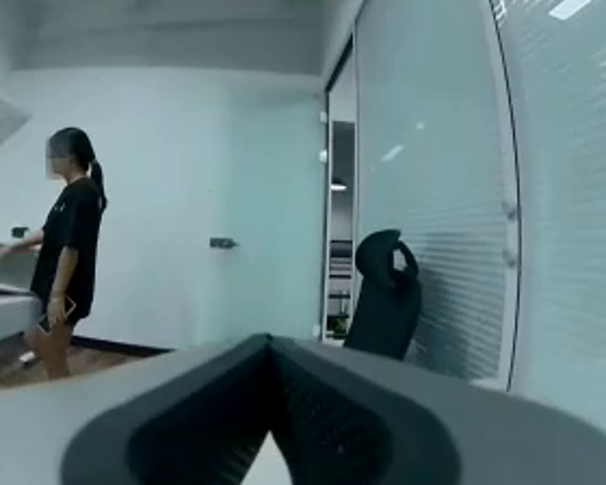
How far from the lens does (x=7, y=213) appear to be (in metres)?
2.378

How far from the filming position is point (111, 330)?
2565 mm

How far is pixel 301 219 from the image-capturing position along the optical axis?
2.709 metres

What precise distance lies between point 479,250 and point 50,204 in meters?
3.156

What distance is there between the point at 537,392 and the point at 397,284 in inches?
18.27

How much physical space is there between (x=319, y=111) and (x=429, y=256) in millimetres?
2109

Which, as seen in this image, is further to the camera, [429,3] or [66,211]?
[66,211]

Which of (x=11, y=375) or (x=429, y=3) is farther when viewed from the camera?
(x=11, y=375)

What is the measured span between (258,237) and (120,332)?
1.445 metres

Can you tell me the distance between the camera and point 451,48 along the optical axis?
0.818 metres

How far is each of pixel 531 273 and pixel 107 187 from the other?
9.544 feet

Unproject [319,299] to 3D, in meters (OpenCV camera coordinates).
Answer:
(0.134, 0.477, 2.737)

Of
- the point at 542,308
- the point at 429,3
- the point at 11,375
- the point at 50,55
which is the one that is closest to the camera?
the point at 542,308

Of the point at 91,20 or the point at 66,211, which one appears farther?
the point at 91,20

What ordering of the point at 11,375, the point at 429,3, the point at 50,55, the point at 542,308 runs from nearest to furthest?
the point at 542,308 → the point at 429,3 → the point at 11,375 → the point at 50,55

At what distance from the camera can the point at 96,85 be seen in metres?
2.465

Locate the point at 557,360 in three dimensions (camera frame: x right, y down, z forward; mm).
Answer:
(468, 235, 528)

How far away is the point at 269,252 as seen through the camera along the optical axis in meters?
2.680

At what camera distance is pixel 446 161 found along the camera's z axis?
90.8 centimetres

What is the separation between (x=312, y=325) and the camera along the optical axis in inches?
107.44

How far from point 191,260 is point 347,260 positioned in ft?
4.237

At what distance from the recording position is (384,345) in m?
0.895

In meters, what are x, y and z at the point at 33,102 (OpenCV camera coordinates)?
(-2.587, -1.238, 2.372)
